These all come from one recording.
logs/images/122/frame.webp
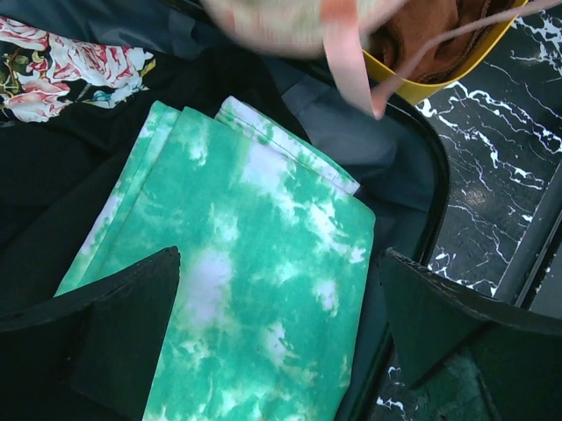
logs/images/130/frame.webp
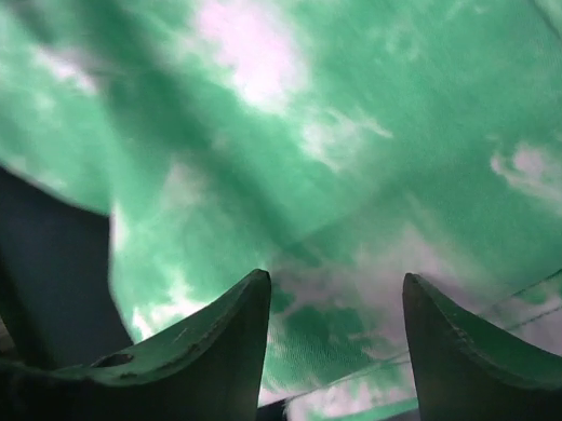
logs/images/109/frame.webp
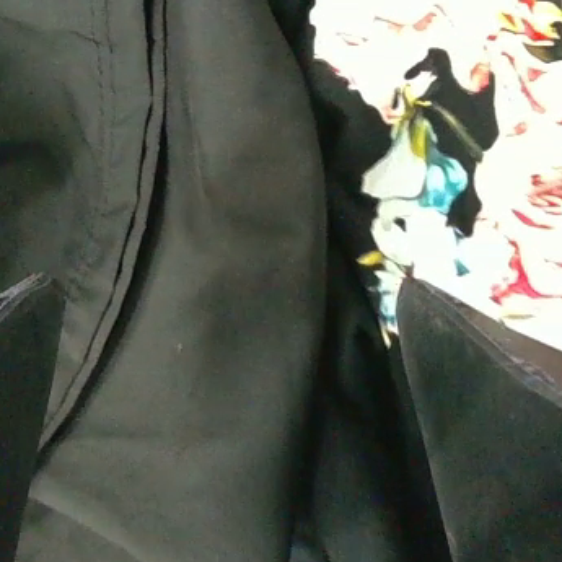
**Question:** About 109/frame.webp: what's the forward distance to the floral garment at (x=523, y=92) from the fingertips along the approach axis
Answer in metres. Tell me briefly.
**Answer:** Close to 0.036 m.

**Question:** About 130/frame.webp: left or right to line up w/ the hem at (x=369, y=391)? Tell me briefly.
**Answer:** The hem at (x=369, y=391)? right.

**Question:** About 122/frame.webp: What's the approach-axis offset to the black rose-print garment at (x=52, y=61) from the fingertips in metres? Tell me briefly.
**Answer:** Estimated 0.196 m.

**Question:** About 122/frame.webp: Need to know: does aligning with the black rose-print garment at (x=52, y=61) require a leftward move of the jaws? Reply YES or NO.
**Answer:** YES

